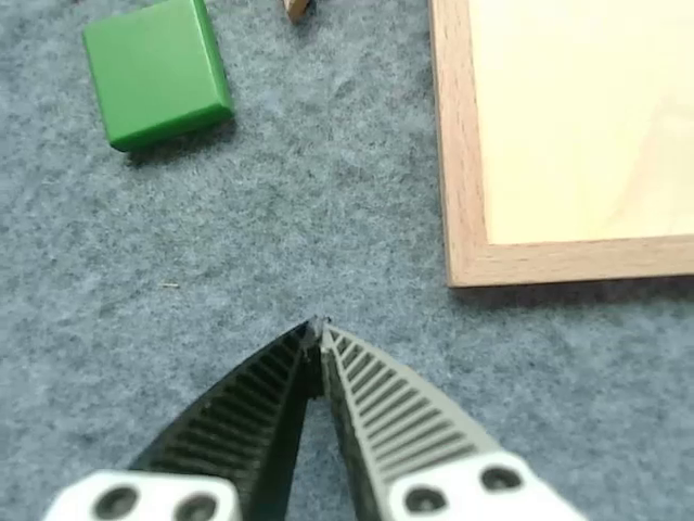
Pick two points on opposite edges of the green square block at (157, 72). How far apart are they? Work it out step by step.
Actual size ~ 3.5 cm
Edges: (96, 90), (219, 55)
Size in pixels = sqrt((219 - 96)**2 + (90 - 55)**2) = 128 px
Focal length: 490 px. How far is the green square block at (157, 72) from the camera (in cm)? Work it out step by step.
Depth = focal length * actual size / size in pixels = 490 * 3.5 / 128 = 13.4 cm
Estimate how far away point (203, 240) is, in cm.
13.9
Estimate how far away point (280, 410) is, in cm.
9.6
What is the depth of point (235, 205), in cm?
13.9
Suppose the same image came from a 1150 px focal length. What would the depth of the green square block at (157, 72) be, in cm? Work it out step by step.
Depth = focal length * actual size / size in pixels = 1150 * 3.5 / 128 = 31.4 cm
